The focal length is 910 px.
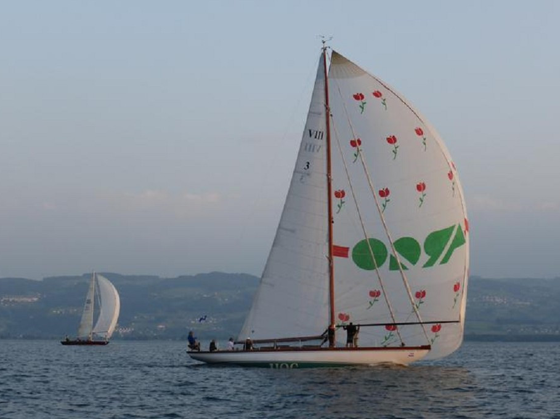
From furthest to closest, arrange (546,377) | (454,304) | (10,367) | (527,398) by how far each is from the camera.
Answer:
(10,367) > (546,377) > (454,304) > (527,398)

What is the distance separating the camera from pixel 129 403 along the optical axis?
38.1 m

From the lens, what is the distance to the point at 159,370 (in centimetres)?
6258

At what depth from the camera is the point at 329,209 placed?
47.8 m

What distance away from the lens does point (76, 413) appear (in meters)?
34.8

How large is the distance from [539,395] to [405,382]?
20.0 feet

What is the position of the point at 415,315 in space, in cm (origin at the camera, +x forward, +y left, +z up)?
(4721, -706, -552)

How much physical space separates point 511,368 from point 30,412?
43819 mm

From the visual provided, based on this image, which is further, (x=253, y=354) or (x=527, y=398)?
(x=253, y=354)

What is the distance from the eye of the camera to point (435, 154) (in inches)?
1849

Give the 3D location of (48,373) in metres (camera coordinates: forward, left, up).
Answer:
(62.02, 15.79, -11.24)

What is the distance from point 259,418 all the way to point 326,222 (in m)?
17.6

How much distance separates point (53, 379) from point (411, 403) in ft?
88.3

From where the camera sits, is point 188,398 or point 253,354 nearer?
point 188,398

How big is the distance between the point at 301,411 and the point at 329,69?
22.3 meters

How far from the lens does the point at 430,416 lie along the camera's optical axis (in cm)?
3189

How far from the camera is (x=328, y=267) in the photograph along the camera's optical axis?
4778 centimetres

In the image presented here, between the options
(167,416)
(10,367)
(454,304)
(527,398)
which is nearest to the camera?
(167,416)

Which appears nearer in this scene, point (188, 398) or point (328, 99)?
point (188, 398)

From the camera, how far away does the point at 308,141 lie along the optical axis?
161 ft

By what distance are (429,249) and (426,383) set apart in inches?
290

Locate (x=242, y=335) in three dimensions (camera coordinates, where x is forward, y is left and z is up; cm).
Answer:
(5013, 208, -698)

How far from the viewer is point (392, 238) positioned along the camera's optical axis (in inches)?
1861
